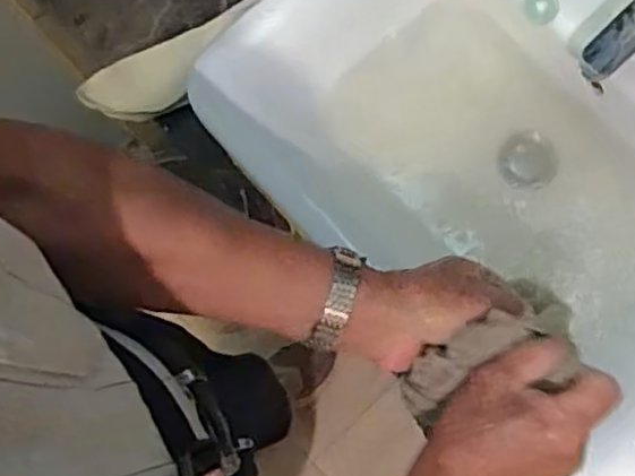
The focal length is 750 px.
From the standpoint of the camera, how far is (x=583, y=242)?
70.0cm

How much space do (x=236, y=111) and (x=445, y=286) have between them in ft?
1.040

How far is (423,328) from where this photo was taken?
0.493 meters

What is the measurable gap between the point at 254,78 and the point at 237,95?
0.025 meters

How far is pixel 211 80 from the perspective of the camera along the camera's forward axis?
719 millimetres

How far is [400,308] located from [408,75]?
34.5 centimetres

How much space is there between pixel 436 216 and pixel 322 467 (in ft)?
2.456

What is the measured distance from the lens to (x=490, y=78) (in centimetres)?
74.0

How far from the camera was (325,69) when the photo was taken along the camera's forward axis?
76.0 centimetres

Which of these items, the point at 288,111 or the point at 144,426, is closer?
the point at 144,426

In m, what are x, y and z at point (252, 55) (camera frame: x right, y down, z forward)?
(-0.059, -0.174, 0.734)

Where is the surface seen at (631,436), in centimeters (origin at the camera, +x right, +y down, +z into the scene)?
(26.6, 16.9, 60.5)

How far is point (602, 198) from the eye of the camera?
0.708m

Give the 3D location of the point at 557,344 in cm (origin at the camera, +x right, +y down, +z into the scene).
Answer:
(15.8, 7.0, 47.5)

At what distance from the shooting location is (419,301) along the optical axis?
490mm

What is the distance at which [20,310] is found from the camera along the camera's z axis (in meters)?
0.317

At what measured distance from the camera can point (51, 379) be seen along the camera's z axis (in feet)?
1.054

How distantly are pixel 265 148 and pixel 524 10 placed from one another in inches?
11.01

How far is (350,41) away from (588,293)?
0.341 metres
